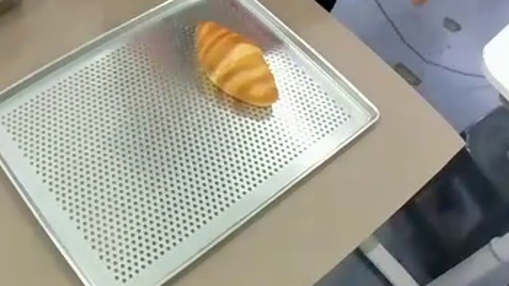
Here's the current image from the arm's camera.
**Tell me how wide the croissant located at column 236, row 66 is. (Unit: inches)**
2.8 in.

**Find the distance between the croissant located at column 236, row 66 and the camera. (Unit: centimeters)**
60.4 cm.

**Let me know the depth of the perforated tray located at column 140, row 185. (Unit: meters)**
0.575 m.

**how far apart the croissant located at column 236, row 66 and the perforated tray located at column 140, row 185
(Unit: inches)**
7.0 in.

